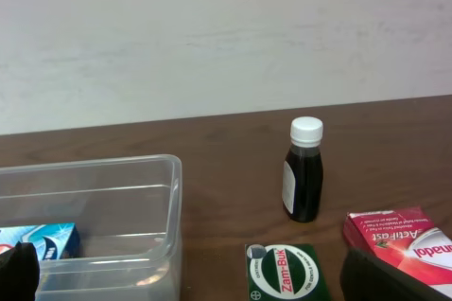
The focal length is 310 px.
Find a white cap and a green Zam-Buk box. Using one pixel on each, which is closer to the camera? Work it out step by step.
White cap: pixel (306, 125), depth ≈ 28.9 cm
Green Zam-Buk box: pixel (289, 297), depth ≈ 23.7 cm
Depths: 23.7 < 28.9
Closer to the camera: green Zam-Buk box
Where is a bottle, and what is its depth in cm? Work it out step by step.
Position in the image: (302, 177)
Opposite edges: (284, 169), (321, 169)
Size in the image = 321 - 284 = 37 px
Real size ≈ 3.7 cm
Distance = focal length · real size / size in the image = 310 · 3.7 / 37 = 31.0 cm
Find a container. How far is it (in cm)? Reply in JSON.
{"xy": [109, 290], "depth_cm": 20.4}
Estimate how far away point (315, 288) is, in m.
0.242
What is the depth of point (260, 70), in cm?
55.8
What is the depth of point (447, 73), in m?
0.556
